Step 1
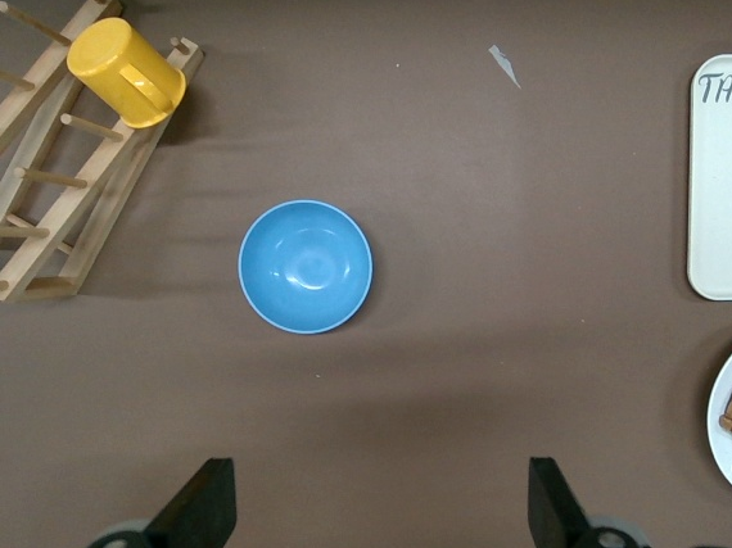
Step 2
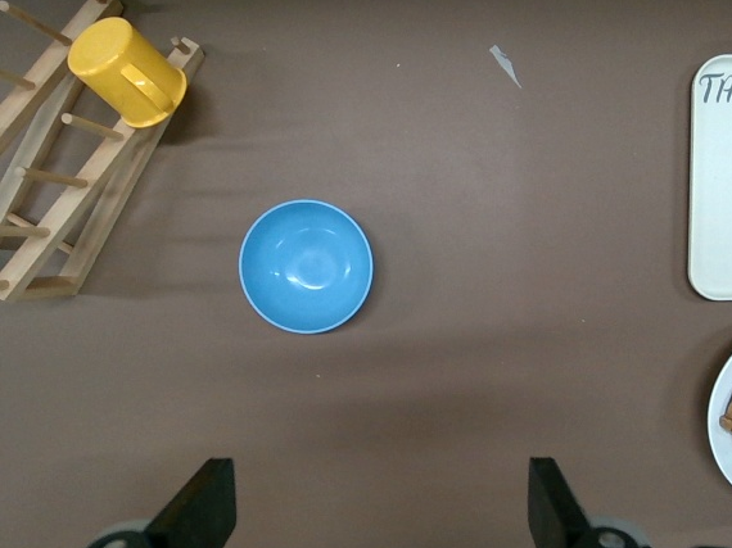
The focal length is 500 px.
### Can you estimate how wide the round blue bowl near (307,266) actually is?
5.3 inches

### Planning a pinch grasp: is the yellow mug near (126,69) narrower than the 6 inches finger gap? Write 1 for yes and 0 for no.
1

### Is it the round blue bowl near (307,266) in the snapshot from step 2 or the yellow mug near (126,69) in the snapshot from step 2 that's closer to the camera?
The yellow mug

